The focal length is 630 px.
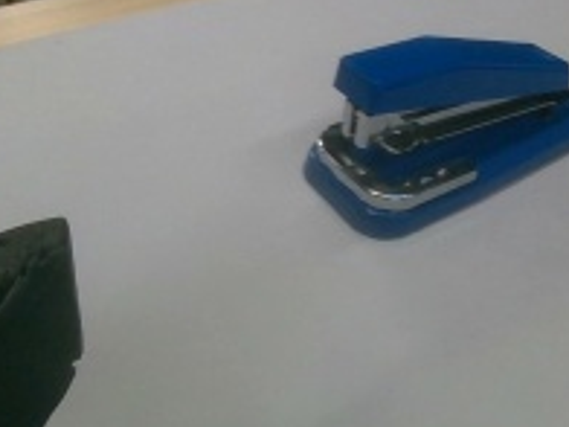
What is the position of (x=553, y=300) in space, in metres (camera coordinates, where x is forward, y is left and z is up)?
(0.215, -0.093, -0.030)

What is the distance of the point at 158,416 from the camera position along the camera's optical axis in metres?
0.18

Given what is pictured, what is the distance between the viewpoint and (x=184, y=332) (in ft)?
0.67

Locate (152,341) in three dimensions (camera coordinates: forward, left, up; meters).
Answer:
(0.200, 0.042, -0.040)

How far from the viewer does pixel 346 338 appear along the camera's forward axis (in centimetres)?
20.3

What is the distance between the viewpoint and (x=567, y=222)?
0.800ft

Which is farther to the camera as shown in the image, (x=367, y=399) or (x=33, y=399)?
(x=367, y=399)

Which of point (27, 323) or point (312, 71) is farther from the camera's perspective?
point (312, 71)

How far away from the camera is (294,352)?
0.650 ft

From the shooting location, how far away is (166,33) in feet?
1.15

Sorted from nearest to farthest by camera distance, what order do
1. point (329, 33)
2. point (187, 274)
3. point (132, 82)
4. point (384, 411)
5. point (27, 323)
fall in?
point (27, 323), point (384, 411), point (187, 274), point (132, 82), point (329, 33)

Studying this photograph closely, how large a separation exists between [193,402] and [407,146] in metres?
0.12

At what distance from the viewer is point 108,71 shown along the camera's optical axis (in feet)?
1.05

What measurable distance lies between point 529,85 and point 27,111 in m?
0.22

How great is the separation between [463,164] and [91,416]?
0.527 ft

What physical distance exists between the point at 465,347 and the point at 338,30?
0.22 meters

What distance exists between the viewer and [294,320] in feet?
0.68

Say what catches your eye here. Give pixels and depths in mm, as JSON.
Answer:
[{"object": "stapler", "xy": [451, 129], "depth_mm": 245}]
